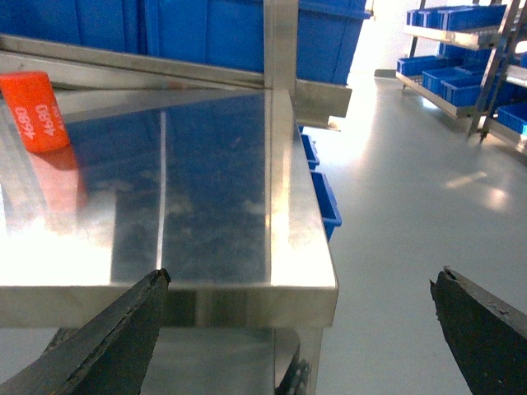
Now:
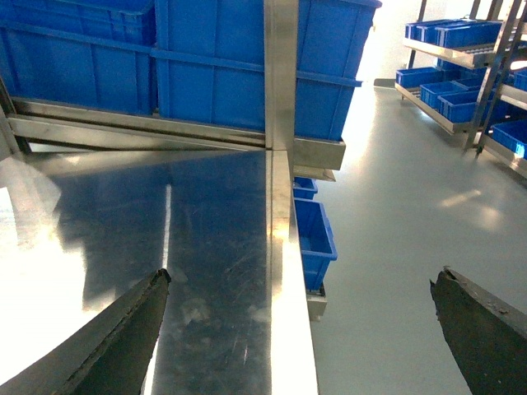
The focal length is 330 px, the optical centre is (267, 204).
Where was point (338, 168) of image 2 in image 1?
[343, 115]
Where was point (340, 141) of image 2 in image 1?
[346, 85]
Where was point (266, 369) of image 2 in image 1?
[265, 253]
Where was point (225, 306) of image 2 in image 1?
[214, 200]
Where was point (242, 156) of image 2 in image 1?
[239, 96]
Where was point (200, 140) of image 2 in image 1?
[193, 80]
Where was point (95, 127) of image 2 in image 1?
[77, 64]
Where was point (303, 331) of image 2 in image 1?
[312, 220]
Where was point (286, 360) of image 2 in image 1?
[292, 246]
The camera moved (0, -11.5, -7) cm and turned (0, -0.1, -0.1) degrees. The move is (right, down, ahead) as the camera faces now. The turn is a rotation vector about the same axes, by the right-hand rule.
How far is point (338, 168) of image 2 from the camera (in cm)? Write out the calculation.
Match in image 1: (343, 115)
Lens distortion: small
With the camera's turn undone = (343, 115) rotated by (0, 0.1, 0.1) degrees = (344, 115)
Shift in y = 115 - 168 = -53 px
Pixels from centre = 115 - 204 = -89 px
Depth = (focal length · move down - pixels from centre · move ahead) / shift = (330 · (-11.5) - (-89) · (-7)) / (-53) = (-3795 - 623) / (-53) = -4418 / (-53) = 83.4 cm
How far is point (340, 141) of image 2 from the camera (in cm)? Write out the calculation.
Match in image 1: (346, 85)
Lens distortion: small
With the camera's turn undone = (346, 85) rotated by (0, 0.1, 0.1) degrees = (347, 85)
Shift in y = 85 - 141 = -56 px
Pixels from centre = 85 - 204 = -119 px
Depth = (focal length · move down - pixels from centre · move ahead) / shift = (330 · (-11.5) - (-119) · (-7)) / (-56) = (-3795 - 833) / (-56) = -4628 / (-56) = 82.6 cm
